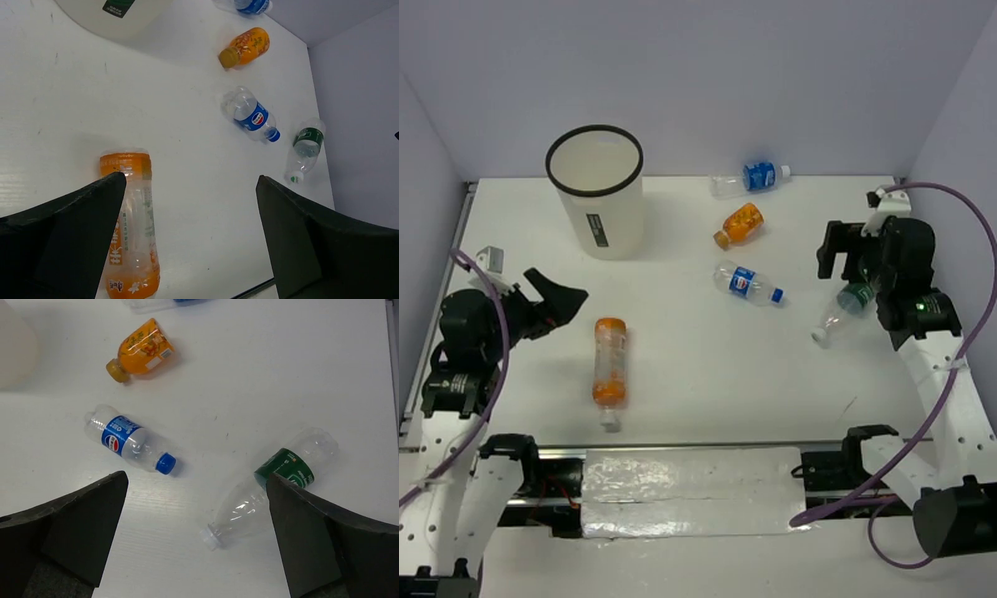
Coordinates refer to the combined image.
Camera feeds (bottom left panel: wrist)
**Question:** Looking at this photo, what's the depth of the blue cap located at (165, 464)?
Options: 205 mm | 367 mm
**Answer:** 367 mm

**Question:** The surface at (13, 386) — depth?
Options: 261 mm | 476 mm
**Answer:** 476 mm

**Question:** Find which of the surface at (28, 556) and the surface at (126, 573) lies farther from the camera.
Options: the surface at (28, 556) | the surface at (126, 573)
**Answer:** the surface at (126, 573)

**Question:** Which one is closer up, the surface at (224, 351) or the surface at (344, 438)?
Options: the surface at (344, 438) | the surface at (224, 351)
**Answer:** the surface at (344, 438)

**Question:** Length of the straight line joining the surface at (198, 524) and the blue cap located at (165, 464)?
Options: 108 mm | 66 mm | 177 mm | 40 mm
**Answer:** 108 mm

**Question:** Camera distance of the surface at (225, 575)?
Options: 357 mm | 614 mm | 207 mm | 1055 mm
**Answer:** 357 mm

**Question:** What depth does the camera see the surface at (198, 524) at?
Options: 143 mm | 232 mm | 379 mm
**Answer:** 379 mm

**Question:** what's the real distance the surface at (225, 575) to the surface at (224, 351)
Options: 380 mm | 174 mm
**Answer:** 380 mm

